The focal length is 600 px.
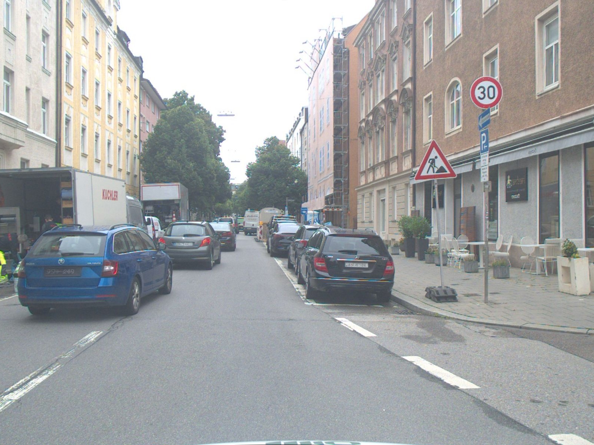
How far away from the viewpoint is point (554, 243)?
49.9 feet

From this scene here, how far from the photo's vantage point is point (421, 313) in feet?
36.5

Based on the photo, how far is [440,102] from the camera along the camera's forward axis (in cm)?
2541

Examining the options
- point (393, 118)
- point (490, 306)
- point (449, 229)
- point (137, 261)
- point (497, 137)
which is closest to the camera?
point (137, 261)

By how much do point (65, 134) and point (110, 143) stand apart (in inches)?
493

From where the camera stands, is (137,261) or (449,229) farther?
(449,229)

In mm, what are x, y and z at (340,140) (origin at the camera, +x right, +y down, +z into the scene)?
(3789, -6818, 52560)

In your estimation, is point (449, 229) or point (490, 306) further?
point (449, 229)

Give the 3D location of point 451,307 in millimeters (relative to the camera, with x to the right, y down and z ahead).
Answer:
(2826, 1488, 11079)

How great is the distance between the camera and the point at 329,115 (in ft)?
162

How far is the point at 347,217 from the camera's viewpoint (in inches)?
1929

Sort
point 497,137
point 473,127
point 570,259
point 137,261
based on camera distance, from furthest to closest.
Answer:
point 473,127
point 497,137
point 570,259
point 137,261

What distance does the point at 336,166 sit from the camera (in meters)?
55.4

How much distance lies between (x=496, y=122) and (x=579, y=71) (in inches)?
195

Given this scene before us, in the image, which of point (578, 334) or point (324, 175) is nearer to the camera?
point (578, 334)

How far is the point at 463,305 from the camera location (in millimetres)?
11230

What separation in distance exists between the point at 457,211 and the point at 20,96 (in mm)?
20468

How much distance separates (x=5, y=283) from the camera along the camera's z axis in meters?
14.9

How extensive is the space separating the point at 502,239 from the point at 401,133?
13422mm

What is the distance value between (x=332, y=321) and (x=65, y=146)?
31.6 m

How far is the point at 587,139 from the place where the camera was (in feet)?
45.7

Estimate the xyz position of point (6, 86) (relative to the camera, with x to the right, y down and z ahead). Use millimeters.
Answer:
(-13120, -5868, 26717)

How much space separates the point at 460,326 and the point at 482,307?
5.69 ft
